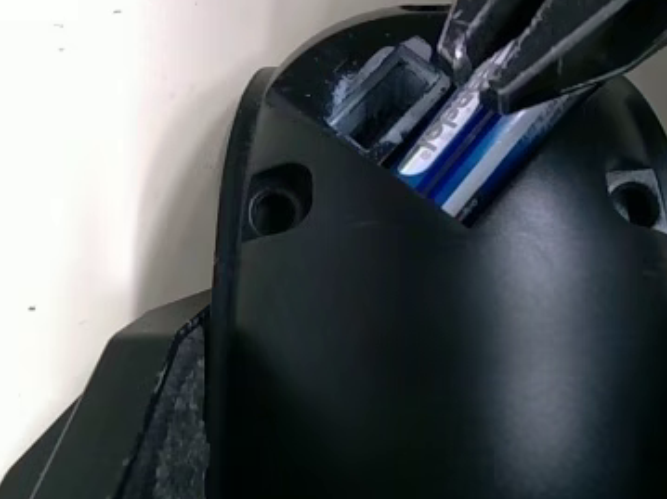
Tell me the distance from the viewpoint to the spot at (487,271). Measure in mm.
roughly 77 millimeters
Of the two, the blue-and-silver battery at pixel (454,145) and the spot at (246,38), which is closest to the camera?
the blue-and-silver battery at pixel (454,145)
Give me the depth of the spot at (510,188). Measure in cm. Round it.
roughly 8 centimeters
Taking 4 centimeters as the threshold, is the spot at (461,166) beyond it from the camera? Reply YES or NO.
YES
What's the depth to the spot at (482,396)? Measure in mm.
roughly 75 millimeters
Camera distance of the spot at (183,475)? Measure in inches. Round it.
roughly 3 inches
